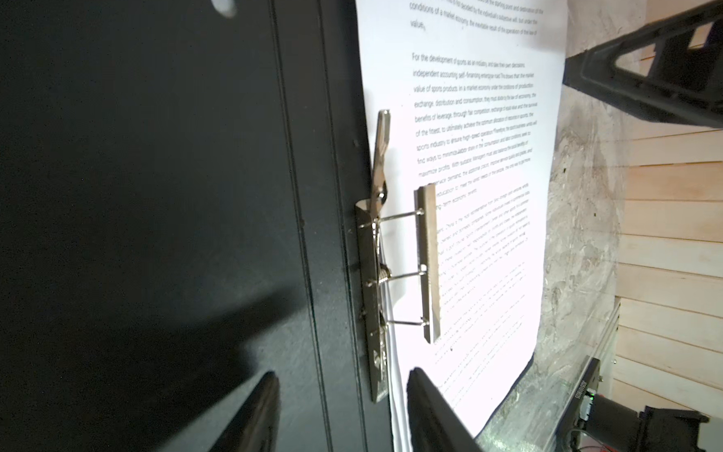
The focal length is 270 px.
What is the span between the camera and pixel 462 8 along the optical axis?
0.516ft

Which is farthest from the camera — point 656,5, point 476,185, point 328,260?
point 656,5

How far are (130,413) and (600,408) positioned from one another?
62.1 centimetres

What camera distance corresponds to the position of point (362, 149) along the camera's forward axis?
4.82 inches

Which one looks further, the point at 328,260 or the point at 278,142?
the point at 328,260

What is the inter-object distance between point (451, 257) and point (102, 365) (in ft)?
0.539

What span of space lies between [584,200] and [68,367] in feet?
1.598

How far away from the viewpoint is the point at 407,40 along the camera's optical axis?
13.1 cm

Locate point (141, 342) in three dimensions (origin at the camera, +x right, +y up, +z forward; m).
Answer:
(-0.064, -0.032, 0.075)

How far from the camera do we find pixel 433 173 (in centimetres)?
15.4

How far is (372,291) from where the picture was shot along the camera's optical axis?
0.127 metres

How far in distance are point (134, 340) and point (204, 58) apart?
8.0cm

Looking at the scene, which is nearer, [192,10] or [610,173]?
[192,10]

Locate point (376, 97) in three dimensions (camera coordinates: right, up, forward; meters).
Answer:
(0.006, 0.052, 0.122)

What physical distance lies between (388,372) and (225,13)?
6.30 inches

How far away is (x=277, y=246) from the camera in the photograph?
10.0 cm

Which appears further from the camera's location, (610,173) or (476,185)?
(610,173)

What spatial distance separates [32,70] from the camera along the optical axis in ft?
0.187

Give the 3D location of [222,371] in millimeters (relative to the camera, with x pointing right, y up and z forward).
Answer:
(-48, -47, 92)

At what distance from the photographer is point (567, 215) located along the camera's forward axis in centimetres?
34.1

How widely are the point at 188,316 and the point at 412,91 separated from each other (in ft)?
0.425

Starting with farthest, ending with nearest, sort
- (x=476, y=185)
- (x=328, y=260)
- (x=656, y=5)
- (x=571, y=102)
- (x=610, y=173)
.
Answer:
(x=656, y=5)
(x=610, y=173)
(x=571, y=102)
(x=476, y=185)
(x=328, y=260)

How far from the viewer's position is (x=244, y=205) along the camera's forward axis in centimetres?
9.1
